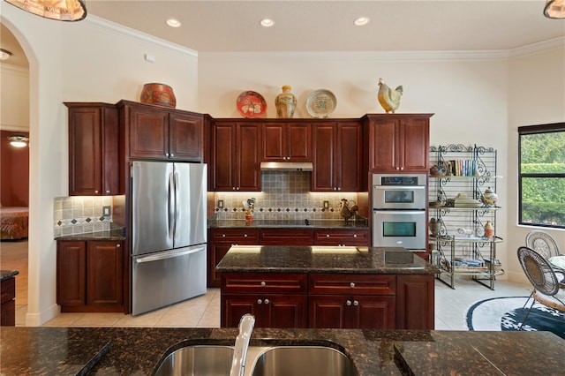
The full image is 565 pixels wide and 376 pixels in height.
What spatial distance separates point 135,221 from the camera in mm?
3215

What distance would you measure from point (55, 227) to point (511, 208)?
6491mm

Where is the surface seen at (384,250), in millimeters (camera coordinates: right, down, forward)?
(920, 562, 2482)

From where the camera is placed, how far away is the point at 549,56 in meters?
4.14

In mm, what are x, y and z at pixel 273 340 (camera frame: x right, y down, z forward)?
(-35, 580, 1048)

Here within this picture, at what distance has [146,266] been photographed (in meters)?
3.30

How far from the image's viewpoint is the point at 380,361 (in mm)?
905

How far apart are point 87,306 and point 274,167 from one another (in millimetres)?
2908

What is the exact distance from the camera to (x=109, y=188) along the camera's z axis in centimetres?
337

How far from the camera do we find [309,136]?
418 cm

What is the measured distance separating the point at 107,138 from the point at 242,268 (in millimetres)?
2580

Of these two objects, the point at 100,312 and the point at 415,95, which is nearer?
the point at 100,312

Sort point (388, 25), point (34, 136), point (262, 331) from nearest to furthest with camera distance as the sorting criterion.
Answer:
point (262, 331)
point (34, 136)
point (388, 25)

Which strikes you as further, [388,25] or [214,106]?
[214,106]

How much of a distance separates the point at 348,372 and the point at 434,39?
15.1 feet

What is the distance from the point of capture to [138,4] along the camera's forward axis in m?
3.29

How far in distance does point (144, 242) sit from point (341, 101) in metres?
3.57

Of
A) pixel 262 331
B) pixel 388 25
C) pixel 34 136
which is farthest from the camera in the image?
pixel 388 25

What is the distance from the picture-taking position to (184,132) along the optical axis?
3719 mm

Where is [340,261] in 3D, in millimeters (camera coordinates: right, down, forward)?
(439, 560, 2090)

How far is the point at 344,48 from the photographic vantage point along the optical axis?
4.33 metres

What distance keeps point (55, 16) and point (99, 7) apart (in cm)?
251

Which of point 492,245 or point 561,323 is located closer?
point 561,323
